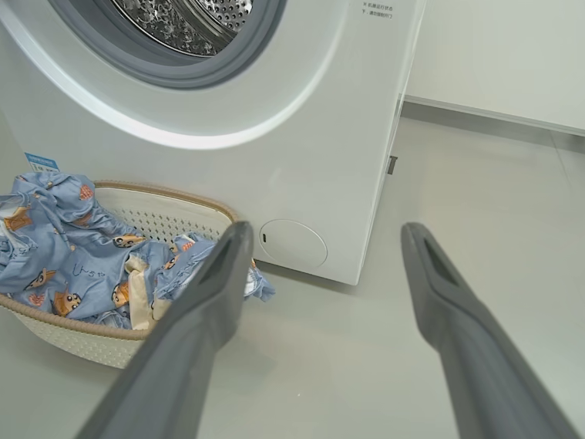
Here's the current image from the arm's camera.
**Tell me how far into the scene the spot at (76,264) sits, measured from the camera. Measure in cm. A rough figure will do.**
I'd estimate 56 cm.

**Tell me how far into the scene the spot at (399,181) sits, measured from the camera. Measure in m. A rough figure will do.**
About 0.87 m.

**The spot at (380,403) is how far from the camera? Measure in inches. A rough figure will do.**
About 19 in.

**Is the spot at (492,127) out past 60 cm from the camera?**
Yes

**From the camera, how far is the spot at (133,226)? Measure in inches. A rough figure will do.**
Close to 24 in.

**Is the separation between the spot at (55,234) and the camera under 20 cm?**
No

